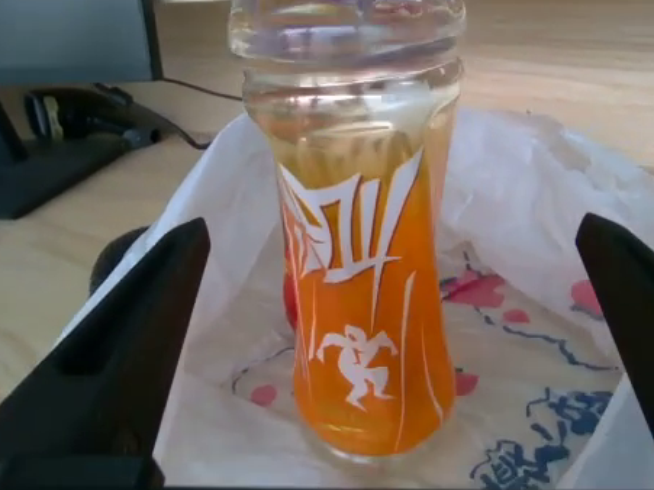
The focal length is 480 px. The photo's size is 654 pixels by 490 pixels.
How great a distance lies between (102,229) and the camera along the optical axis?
422 millimetres

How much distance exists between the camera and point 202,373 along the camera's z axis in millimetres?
239

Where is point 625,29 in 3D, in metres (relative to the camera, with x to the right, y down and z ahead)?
(0.244, -0.177, 0.377)

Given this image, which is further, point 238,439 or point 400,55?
point 238,439

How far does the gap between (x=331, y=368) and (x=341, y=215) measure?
0.064 meters

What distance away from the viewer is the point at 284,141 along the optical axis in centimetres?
12.7

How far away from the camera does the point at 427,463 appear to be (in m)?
0.193

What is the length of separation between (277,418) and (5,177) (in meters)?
0.454

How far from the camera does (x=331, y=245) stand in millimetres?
141

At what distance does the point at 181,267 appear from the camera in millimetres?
106

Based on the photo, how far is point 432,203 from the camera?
0.473 ft

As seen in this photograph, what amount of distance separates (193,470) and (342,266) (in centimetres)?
11.1

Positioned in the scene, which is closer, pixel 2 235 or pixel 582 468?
pixel 582 468

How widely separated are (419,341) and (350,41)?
100mm

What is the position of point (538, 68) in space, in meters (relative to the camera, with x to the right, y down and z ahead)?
(0.190, -0.158, 0.420)

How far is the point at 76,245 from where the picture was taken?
40.4 centimetres

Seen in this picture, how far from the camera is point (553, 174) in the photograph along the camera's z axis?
28.4 cm

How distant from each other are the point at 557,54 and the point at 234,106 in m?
0.355

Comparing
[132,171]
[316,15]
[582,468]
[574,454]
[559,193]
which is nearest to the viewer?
[316,15]

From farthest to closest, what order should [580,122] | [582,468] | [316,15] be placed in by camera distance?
[580,122] > [582,468] > [316,15]

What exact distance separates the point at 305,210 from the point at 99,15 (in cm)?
38.0

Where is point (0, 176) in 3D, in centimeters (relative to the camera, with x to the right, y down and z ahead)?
(-33.8, -7.1, 52.4)
